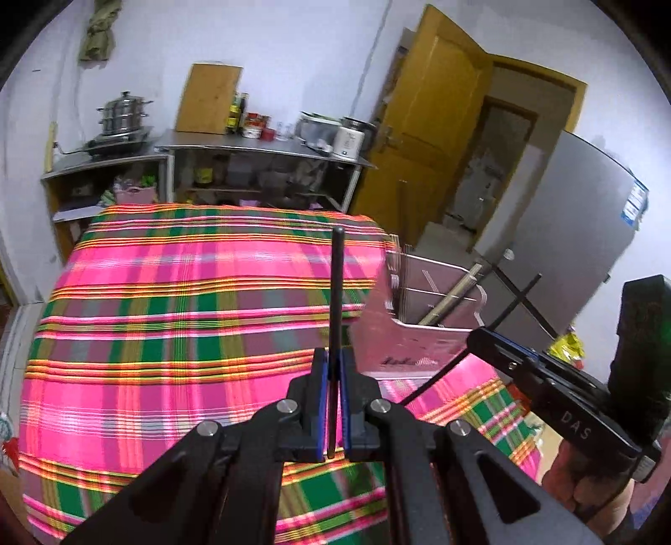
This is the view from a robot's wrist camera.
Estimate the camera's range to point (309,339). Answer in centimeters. 34.5 cm
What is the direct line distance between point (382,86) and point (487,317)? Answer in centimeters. 164.6 cm
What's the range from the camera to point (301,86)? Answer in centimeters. 123.3 cm
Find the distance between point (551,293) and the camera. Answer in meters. 0.785 m
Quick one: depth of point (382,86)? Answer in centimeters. 139.6 cm
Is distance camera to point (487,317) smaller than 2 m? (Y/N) Y
